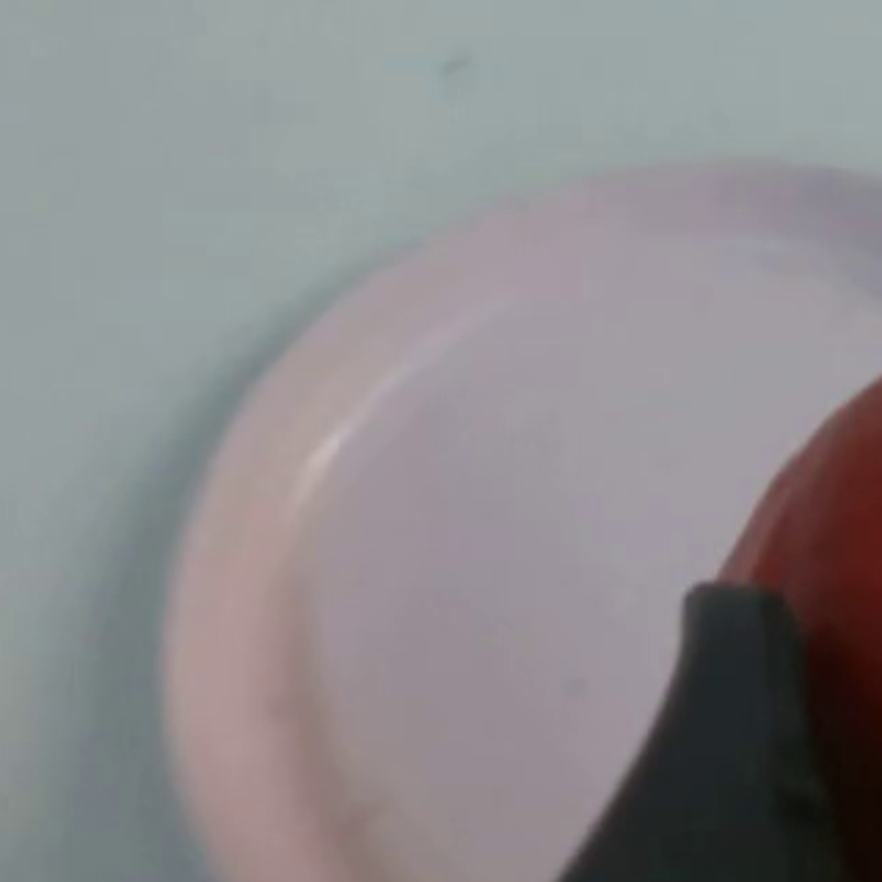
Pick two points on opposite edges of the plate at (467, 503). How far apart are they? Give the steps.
Real span ≈ 17.3 cm
Edge pixels: (207, 856), (824, 169)
Span in pixels = sqrt((824 - 207)^2 + (856 - 169)^2) = 923 px
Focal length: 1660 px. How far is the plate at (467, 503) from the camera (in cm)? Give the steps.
Depth = focal length * real span / span in pixels = 1660 * 17.3 / 923 = 31.1 cm
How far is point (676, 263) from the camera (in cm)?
34.2
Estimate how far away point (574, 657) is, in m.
0.300
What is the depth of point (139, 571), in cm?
33.0
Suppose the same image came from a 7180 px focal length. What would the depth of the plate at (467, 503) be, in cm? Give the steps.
Depth = focal length * real span / span in pixels = 7180 * 17.3 / 923 = 134.6 cm
